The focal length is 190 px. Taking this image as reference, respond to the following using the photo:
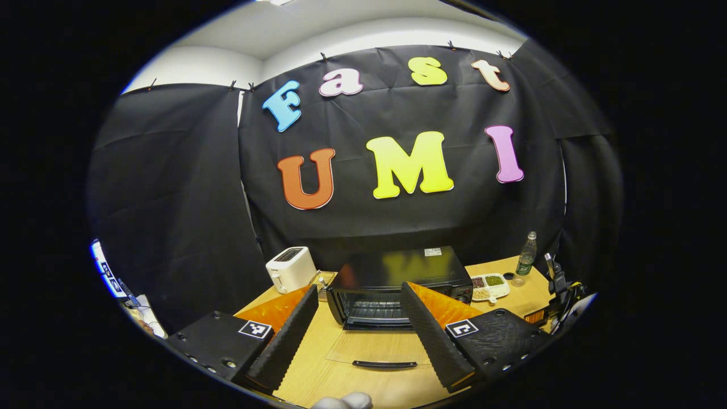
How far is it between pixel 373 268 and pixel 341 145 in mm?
614

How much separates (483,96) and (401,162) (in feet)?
1.997

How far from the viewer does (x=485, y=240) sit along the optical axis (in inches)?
26.33

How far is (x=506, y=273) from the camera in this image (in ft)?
1.569

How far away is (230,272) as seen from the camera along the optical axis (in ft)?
2.429

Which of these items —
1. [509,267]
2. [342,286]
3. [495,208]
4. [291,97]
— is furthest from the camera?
[291,97]

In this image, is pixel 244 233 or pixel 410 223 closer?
pixel 410 223

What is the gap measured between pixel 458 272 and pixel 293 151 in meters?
0.889

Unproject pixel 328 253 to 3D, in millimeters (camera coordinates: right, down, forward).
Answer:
(-161, 239, 832)

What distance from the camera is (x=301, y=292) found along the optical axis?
12.4 cm

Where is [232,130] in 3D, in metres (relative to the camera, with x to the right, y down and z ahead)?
(-0.755, -0.522, 0.762)

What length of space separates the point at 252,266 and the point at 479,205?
3.968 feet

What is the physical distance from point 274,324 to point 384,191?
710mm

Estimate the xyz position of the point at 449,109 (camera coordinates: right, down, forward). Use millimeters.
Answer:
(400, -515, 636)

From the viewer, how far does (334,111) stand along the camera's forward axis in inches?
29.35

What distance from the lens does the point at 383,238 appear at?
754mm

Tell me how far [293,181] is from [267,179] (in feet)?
0.550

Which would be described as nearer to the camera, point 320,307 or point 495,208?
point 320,307

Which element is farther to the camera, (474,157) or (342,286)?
(474,157)

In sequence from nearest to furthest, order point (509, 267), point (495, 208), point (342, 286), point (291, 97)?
point (342, 286), point (509, 267), point (495, 208), point (291, 97)

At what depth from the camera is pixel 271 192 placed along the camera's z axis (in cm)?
85.9

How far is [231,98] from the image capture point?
0.704 meters

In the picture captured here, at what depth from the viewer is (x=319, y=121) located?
2.537 ft
